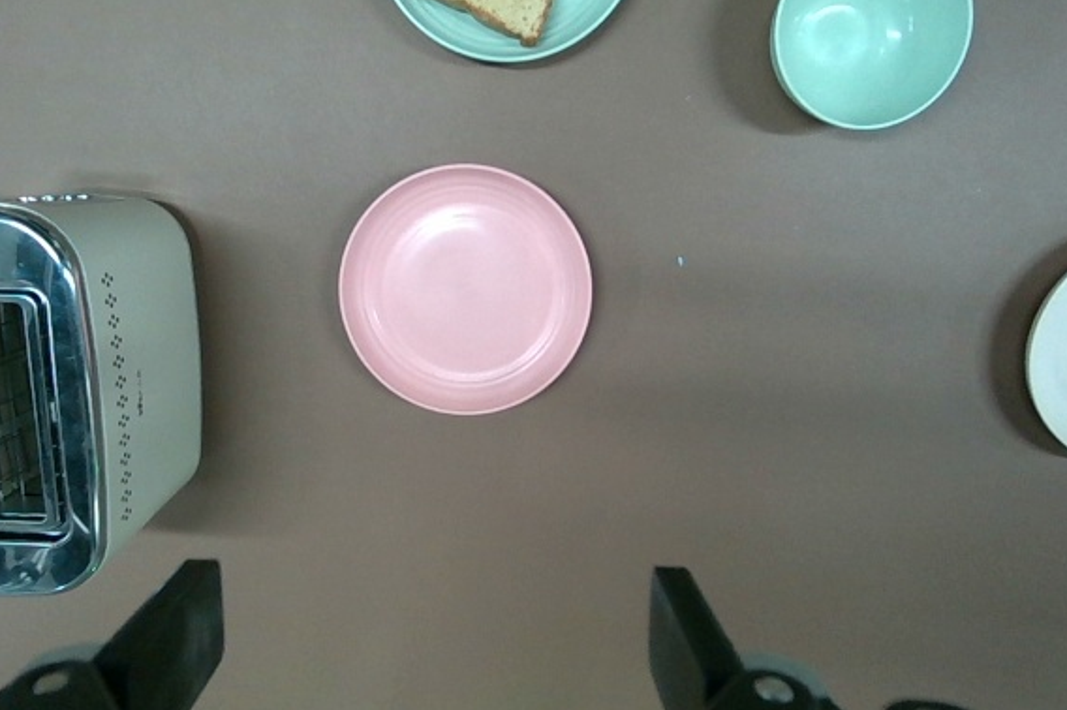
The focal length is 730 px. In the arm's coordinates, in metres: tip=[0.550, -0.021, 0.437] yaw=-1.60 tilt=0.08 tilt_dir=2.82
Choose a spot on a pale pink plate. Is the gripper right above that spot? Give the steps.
Pale pink plate: pixel (466, 288)
Spot straight below the gripper: (483, 317)
Offset right in the image ≈ -0.014 m
Offset up in the image ≈ 0.025 m
Image right, in the arm's axes = (cos(yaw), sin(yaw)) = (cos(-1.60), sin(-1.60)) = (-0.029, -1.000)
Image up, in the arm's axes = (-sin(yaw), cos(yaw)) = (1.000, -0.029)
Move = offset right × image right + offset up × image up = -0.014 × (-0.029, -1.000) + 0.025 × (1.000, -0.029) = (0.025, 0.013) m
Goal = tip + move = (0.550, -0.021) + (0.025, 0.013) = (0.575, -0.008) m
Length of the move = √(0.025² + 0.013²) = 0.028 m
Lined up (within 0.02 m)? 0.028 ≥ 0.02, so no
